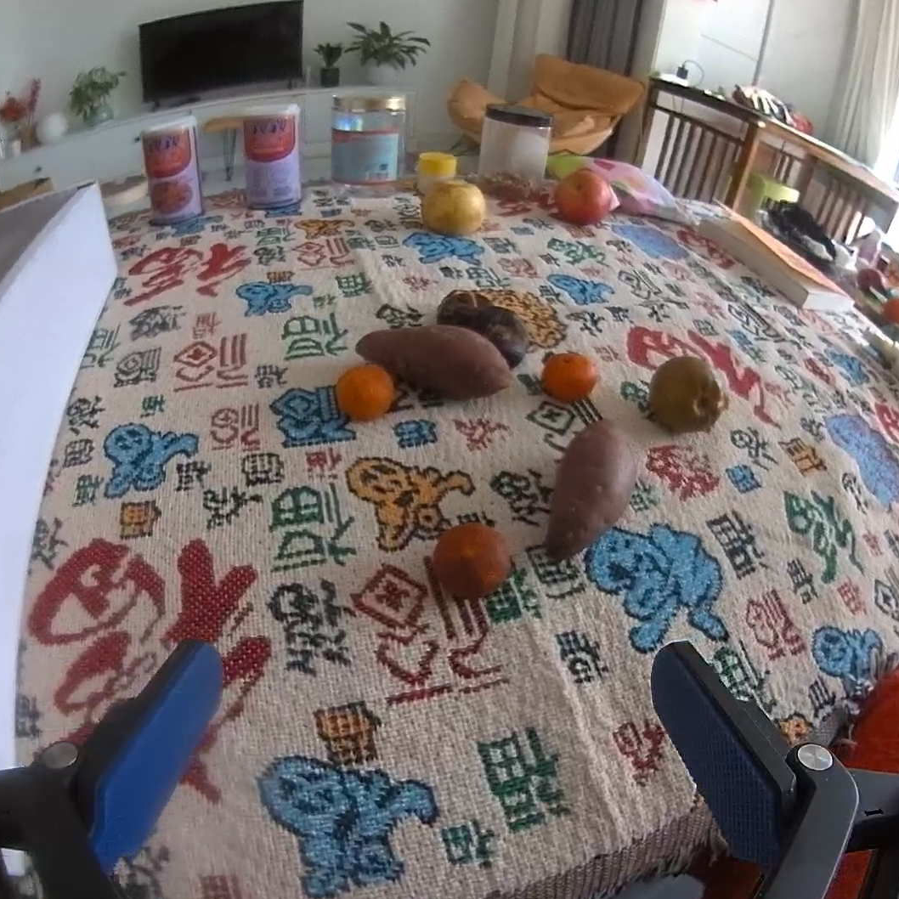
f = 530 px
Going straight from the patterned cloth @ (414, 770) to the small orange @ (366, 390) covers 189 millimetres.
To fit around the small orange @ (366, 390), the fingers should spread 32 millimetres.
